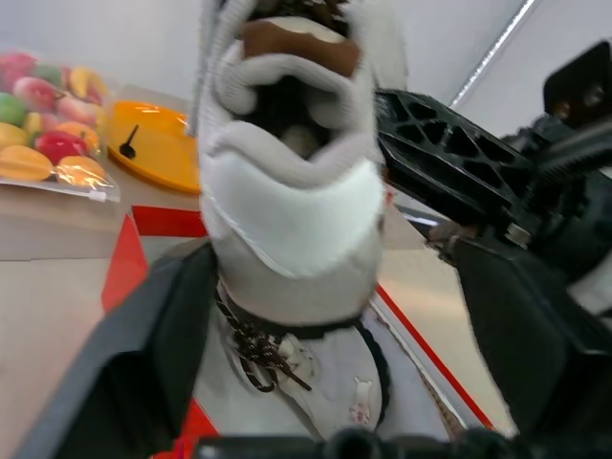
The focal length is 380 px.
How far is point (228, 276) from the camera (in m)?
0.095
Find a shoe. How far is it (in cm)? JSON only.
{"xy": [281, 119], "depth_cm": 9.1}
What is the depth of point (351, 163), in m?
0.083
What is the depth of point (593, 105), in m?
0.142
